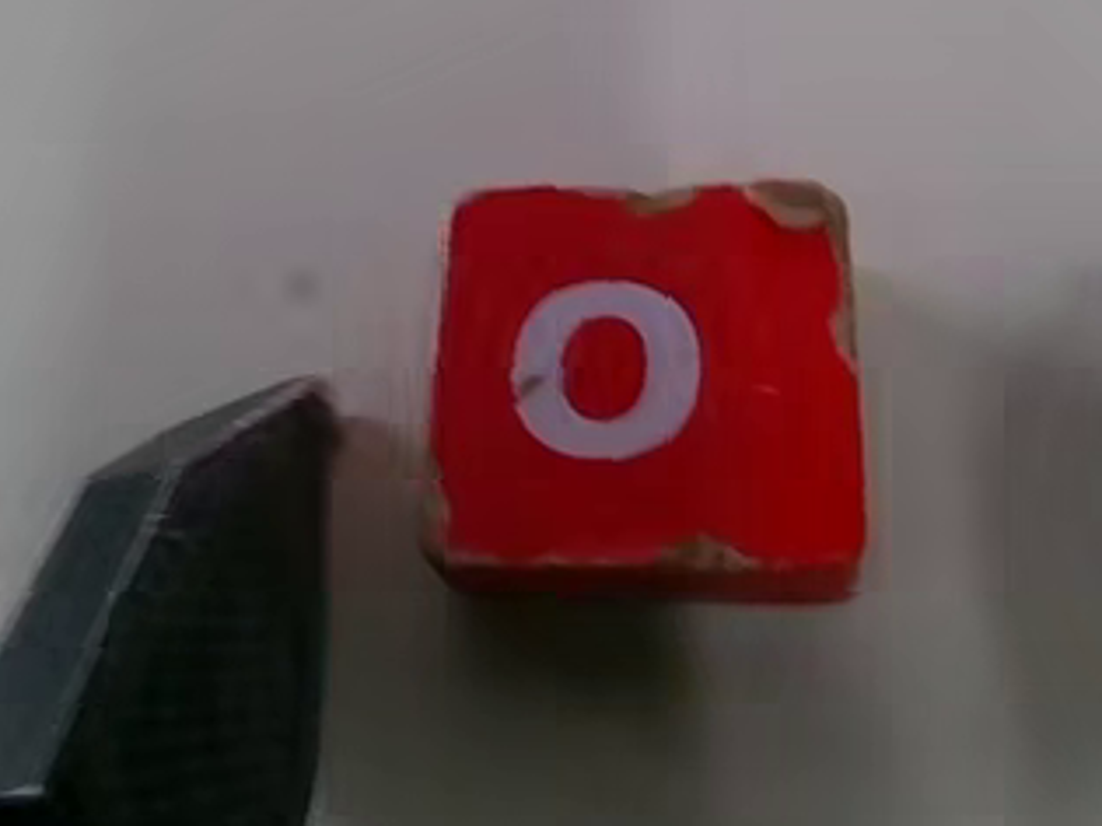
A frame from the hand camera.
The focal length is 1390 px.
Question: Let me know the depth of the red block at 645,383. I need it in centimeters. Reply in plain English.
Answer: The red block at 645,383 lies at roughly 9.7cm from the camera.

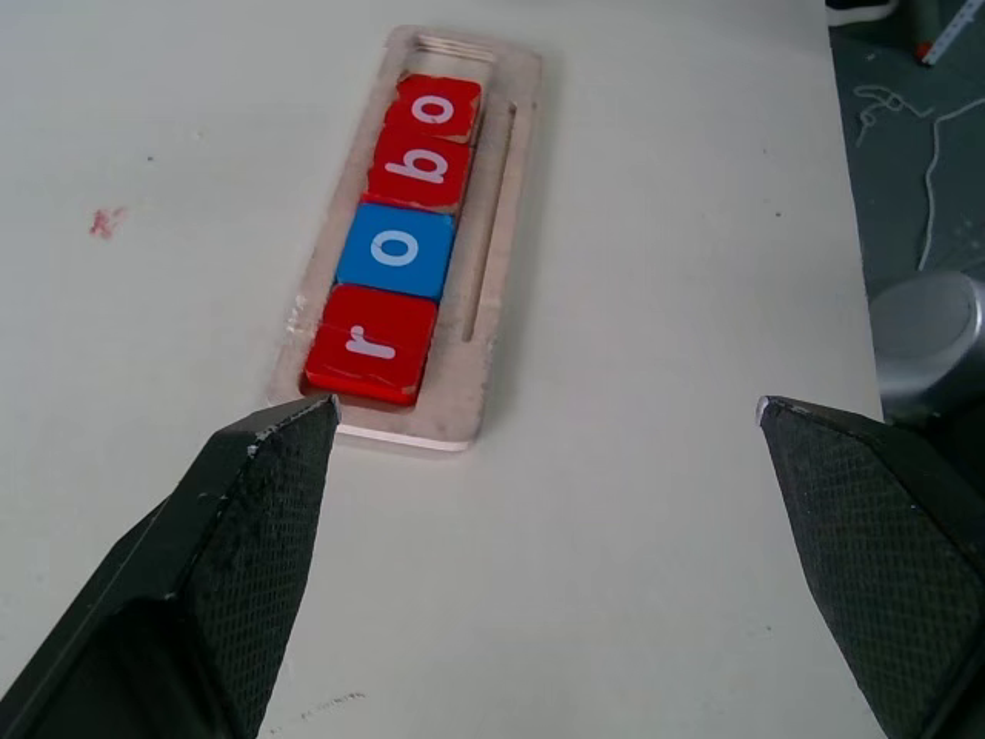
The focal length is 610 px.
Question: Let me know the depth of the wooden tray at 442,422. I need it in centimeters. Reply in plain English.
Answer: The wooden tray at 442,422 lies at roughly 16.6cm from the camera.

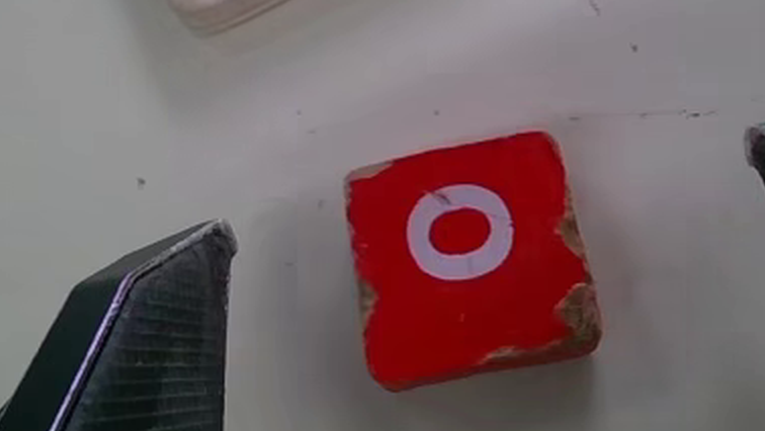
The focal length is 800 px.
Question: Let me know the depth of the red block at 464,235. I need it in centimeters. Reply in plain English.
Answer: The red block at 464,235 lies at roughly 10.7cm from the camera.

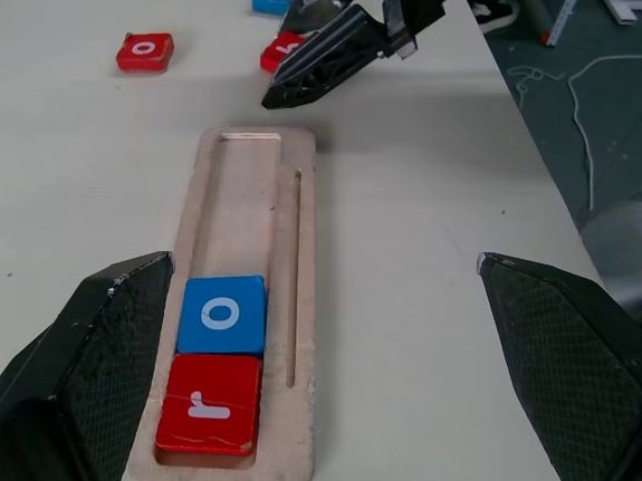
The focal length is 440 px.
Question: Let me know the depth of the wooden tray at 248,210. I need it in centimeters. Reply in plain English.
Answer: The wooden tray at 248,210 lies at roughly 19.6cm from the camera.

